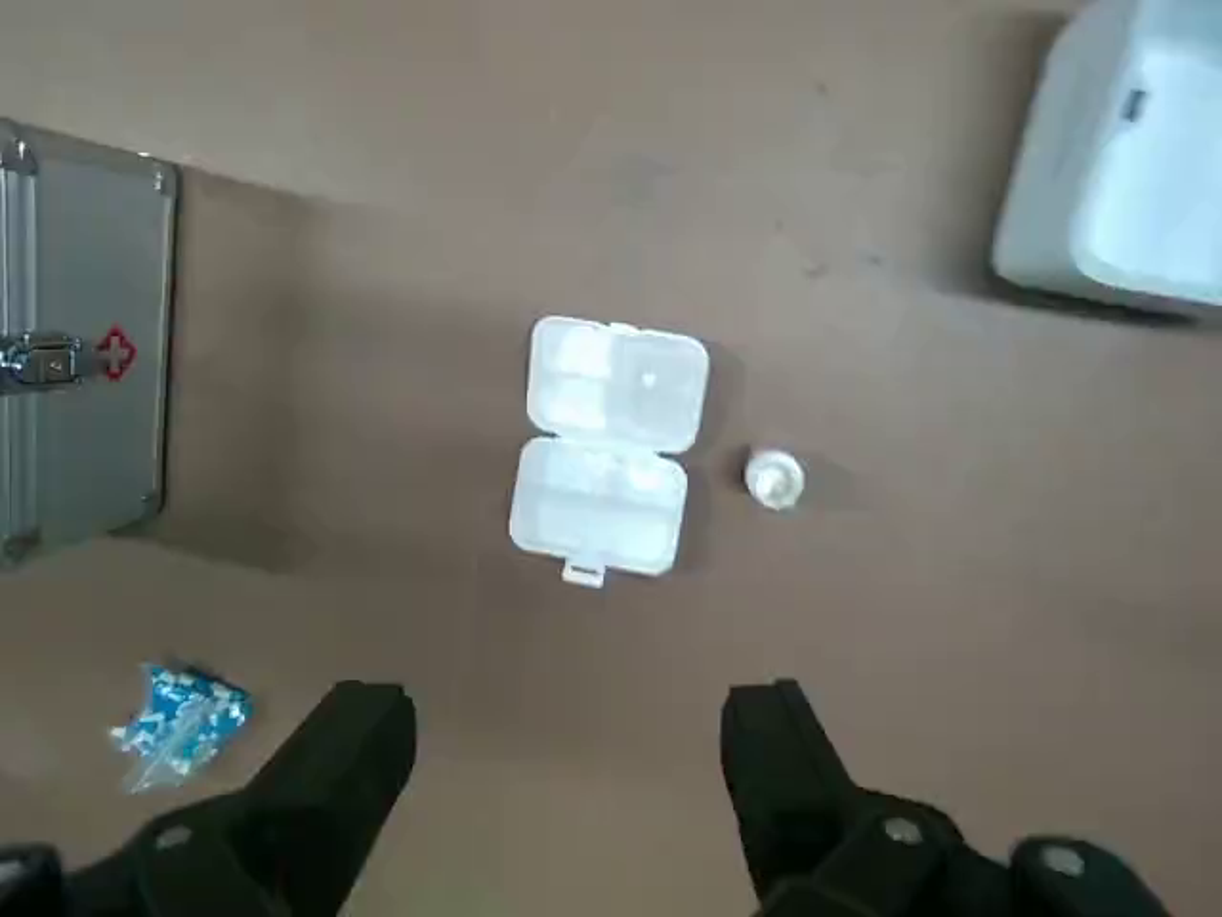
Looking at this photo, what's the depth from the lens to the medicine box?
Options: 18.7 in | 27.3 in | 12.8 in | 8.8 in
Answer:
18.7 in
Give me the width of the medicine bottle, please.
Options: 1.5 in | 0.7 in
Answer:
1.5 in
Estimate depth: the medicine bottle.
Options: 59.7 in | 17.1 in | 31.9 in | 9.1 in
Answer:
17.1 in
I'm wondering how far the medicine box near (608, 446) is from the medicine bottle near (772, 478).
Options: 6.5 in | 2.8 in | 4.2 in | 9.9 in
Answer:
4.2 in
